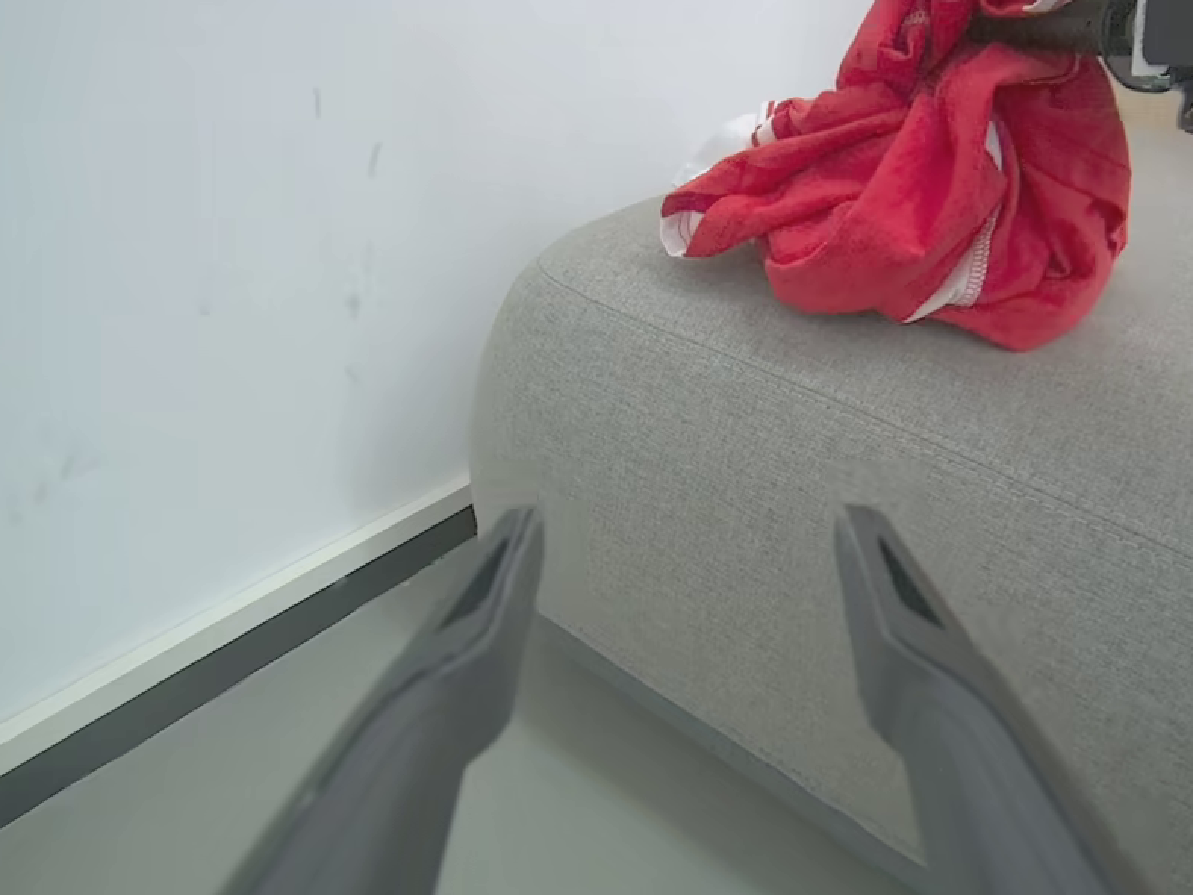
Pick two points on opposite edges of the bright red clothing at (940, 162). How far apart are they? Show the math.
Real span ≈ 15.3 cm
Opposite edges: (839, 71), (1095, 301)
Apparent span = √((1095 - 839)² + (301 - 71)²) = 344 px
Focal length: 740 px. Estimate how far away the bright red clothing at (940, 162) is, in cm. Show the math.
Depth = focal length · real span / apparent span = 740 · 15.3 / 344 = 32.9 cm
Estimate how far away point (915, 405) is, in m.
0.324
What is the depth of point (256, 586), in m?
0.511
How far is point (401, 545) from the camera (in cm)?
60.5
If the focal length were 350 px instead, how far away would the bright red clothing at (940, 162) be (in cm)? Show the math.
Depth = focal length · real span / apparent span = 350 · 15.3 / 344 = 15.6 cm
